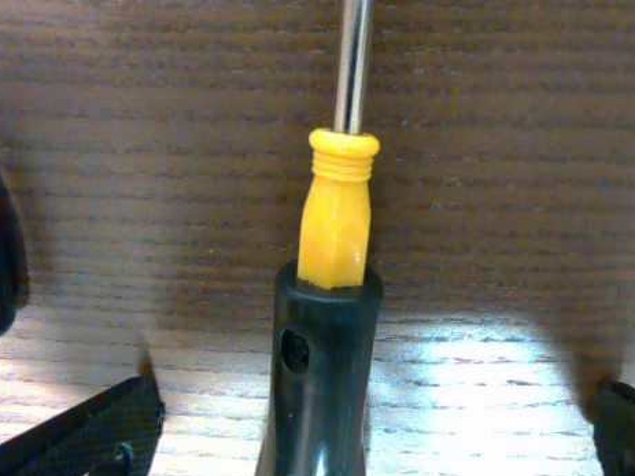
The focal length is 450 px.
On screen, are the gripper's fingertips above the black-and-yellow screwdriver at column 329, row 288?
no
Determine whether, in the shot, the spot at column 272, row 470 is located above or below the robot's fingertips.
below
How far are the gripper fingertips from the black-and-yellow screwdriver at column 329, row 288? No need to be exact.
4cm
